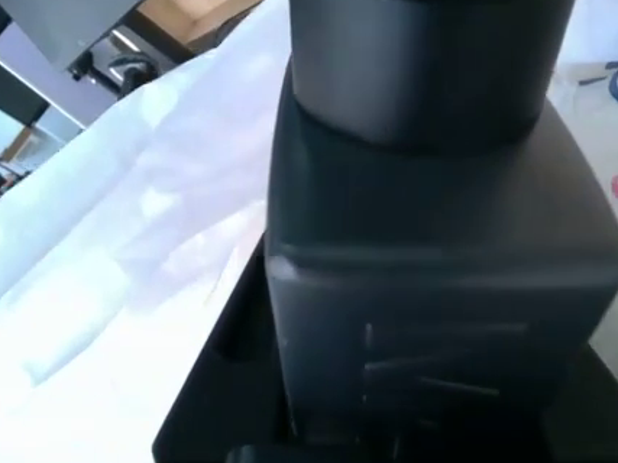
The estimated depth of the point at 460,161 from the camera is 6 cm.
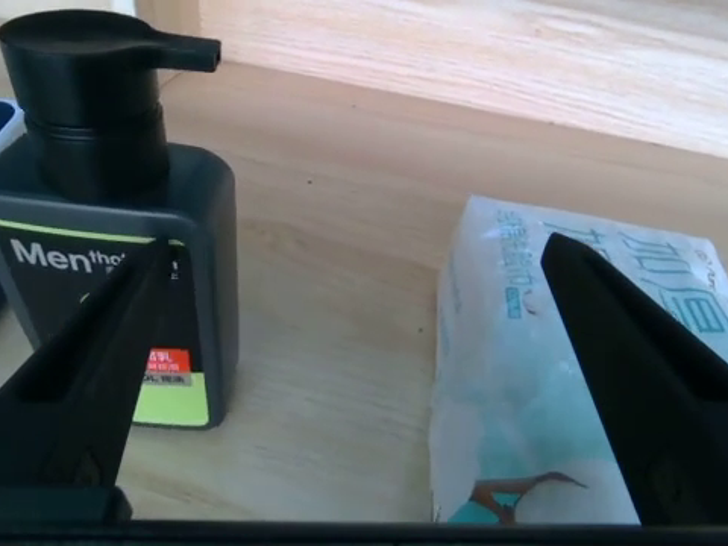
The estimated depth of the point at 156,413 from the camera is 18 cm.
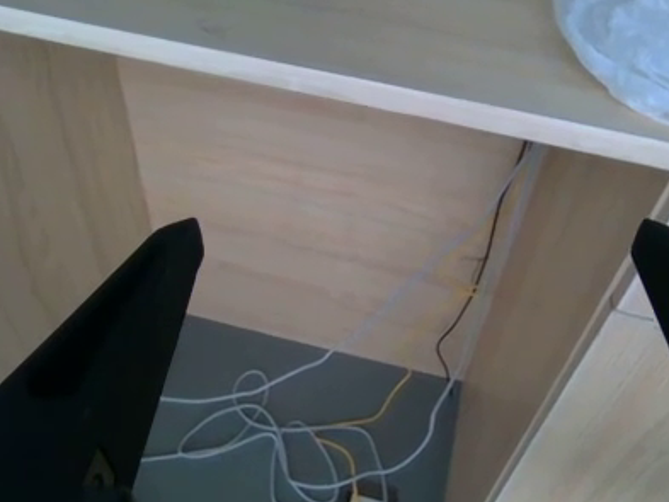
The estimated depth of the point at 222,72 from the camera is 38 cm.
